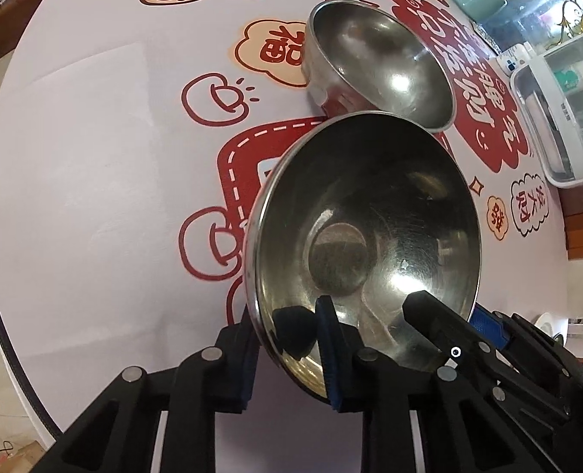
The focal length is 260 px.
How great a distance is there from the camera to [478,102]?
0.25 m

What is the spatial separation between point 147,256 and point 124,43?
0.17 meters

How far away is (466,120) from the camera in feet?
0.76

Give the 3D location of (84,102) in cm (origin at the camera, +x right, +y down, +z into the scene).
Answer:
(-13.8, -9.1, 11.9)

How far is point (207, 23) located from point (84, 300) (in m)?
0.22

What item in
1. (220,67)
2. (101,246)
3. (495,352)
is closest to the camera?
(495,352)

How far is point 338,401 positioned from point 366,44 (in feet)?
0.65

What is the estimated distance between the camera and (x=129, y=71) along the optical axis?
0.426ft

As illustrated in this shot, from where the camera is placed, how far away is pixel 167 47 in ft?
0.46

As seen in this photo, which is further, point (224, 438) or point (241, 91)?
point (241, 91)

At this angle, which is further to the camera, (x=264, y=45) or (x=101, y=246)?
(x=264, y=45)

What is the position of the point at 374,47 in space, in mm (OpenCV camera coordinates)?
(58, -131, 142)

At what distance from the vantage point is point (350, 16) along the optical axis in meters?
0.13

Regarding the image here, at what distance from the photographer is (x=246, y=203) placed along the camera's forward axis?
147mm

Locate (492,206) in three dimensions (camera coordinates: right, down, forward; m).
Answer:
(0.220, -0.033, 0.227)

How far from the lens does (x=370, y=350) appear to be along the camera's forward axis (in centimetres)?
7.9

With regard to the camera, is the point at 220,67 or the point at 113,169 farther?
the point at 220,67

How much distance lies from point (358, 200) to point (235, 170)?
0.233 ft

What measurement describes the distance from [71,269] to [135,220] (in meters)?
0.05

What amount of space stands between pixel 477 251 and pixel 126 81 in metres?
0.24

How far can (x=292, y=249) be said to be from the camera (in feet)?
0.42

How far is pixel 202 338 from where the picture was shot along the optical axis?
0.428ft

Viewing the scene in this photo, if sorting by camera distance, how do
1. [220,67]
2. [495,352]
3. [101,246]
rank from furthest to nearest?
[220,67] > [101,246] > [495,352]
